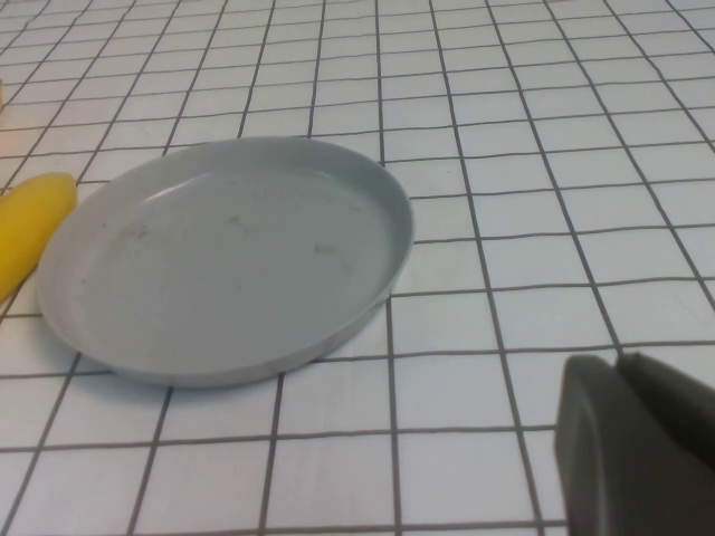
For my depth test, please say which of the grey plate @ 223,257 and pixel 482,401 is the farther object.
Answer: grey plate @ 223,257
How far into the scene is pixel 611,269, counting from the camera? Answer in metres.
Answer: 0.314
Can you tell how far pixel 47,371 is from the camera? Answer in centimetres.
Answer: 29.5
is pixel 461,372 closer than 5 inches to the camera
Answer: No
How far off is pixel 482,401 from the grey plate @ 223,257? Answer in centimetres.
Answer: 14.9
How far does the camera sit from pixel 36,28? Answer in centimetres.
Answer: 60.8
